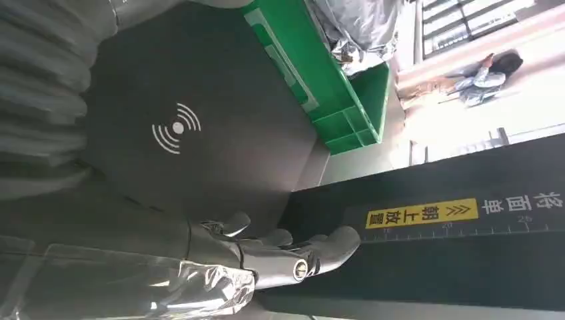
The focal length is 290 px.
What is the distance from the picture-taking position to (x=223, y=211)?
0.954 feet

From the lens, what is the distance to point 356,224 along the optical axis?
27.6 centimetres

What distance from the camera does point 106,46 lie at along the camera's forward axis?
0.223m

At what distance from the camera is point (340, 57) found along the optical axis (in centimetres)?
39.2
